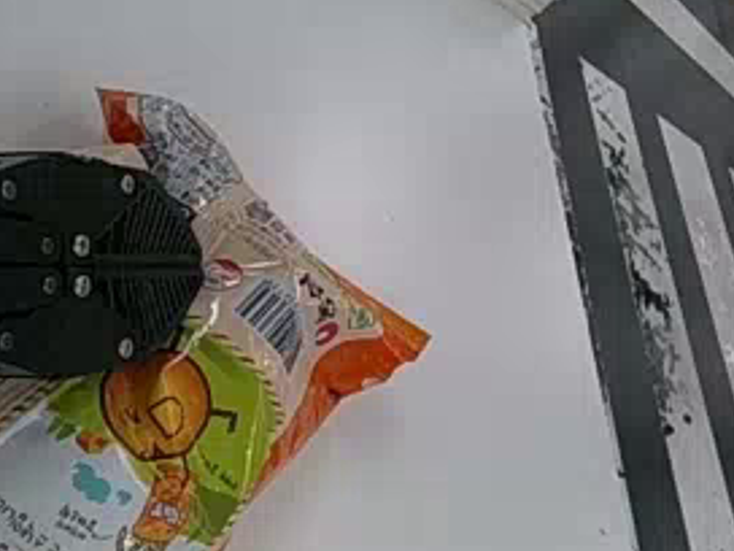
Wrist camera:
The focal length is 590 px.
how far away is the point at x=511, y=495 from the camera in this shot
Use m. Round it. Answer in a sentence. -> I'd say 0.3 m.
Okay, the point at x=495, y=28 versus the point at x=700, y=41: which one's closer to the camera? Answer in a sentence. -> The point at x=495, y=28 is closer to the camera.
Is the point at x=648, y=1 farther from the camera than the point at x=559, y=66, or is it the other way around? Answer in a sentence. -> I'd go with the point at x=648, y=1.
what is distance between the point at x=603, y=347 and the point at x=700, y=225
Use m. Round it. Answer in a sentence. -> My estimate is 1.4 m.
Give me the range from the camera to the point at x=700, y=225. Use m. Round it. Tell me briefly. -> Around 2.9 m.
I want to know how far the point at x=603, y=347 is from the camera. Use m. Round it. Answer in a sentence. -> The point at x=603, y=347 sits about 1.9 m away.
